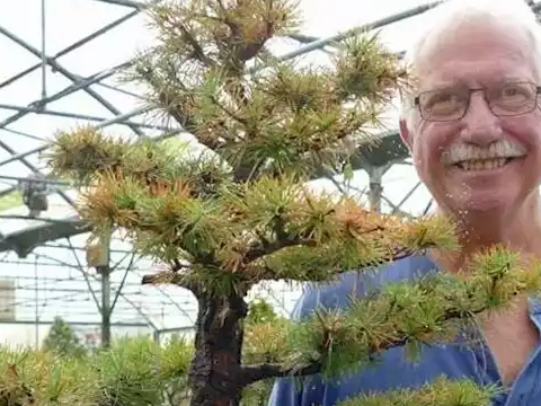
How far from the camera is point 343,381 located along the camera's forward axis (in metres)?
1.24

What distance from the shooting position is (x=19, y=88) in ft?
26.7

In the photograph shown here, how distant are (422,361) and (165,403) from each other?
11.9 inches

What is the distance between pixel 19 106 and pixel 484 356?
650 centimetres

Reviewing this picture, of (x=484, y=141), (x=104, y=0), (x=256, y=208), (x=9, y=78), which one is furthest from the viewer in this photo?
(x=9, y=78)

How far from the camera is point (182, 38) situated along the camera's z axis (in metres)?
1.14

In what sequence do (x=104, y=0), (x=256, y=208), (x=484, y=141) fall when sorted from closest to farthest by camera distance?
(x=256, y=208) → (x=484, y=141) → (x=104, y=0)

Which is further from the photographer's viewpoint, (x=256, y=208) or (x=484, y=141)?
(x=484, y=141)

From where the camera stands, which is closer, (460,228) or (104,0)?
(460,228)

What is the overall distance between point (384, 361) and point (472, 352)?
0.34 ft

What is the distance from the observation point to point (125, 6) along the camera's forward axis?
222 inches

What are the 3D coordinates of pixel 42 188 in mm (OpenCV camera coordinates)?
(-2033, -124, 9809)

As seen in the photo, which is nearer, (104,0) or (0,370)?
(0,370)

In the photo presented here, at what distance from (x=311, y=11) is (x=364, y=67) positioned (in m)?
0.12

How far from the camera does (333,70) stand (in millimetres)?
1125

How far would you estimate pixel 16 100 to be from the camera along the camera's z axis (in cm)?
837

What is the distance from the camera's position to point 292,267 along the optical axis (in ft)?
3.38

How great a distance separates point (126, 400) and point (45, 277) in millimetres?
15350

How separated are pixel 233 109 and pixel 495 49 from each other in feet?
1.04

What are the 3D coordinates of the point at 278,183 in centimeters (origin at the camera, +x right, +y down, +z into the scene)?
(1, -2, 100)

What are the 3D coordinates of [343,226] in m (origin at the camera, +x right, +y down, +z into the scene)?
(0.07, 0.02, 0.99)

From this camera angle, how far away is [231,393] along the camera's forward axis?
1.09 metres

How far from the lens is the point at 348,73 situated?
112 cm
